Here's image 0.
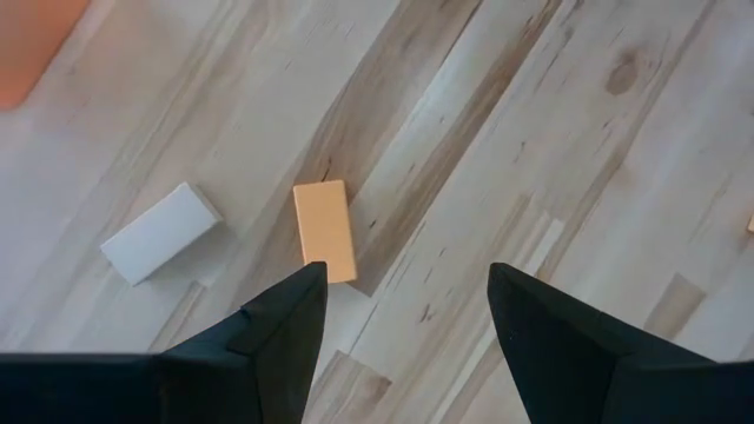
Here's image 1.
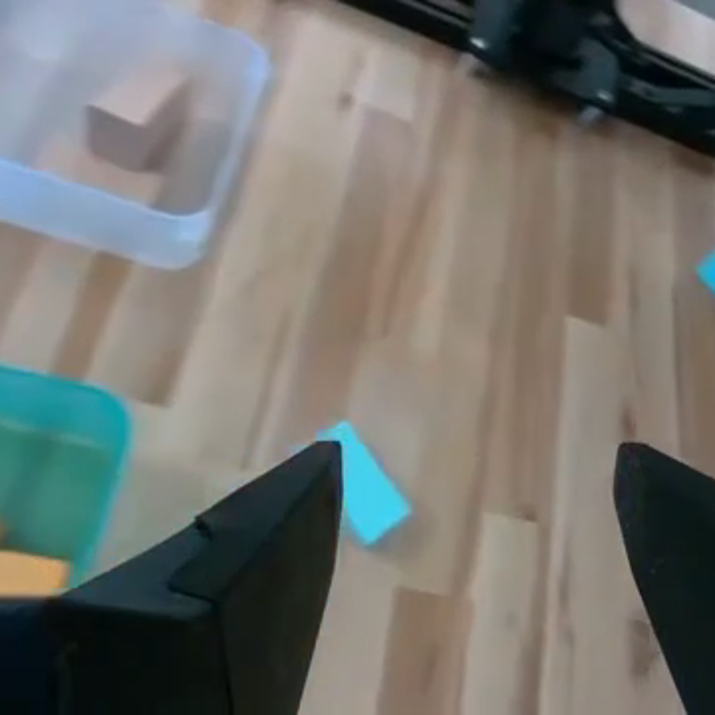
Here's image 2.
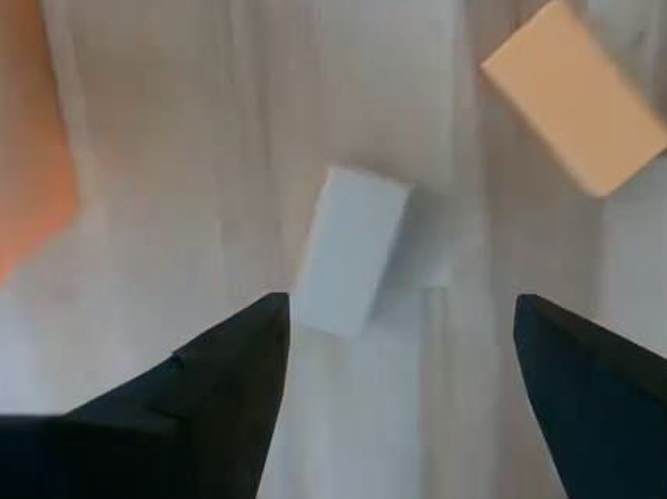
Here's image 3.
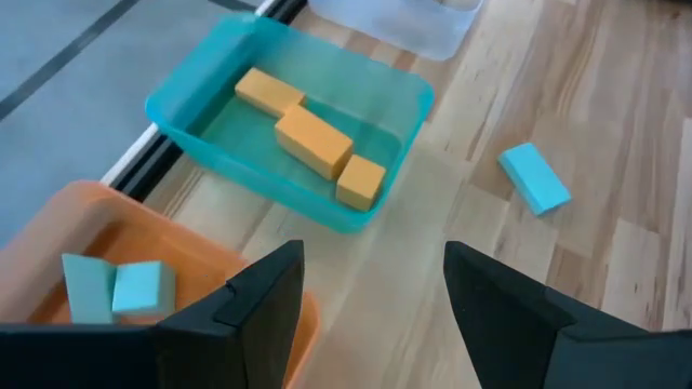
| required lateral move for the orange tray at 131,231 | left |
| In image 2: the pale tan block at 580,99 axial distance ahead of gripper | 70 millimeters |
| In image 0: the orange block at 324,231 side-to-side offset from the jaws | 43 millimeters left |
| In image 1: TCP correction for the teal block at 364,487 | 46 millimeters left and 118 millimeters down |
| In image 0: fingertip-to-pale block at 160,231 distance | 173 millimeters |
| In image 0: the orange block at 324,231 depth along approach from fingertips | 112 millimeters |
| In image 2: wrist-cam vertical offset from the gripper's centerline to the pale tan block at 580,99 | 40 millimeters up |
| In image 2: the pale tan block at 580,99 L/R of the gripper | right |
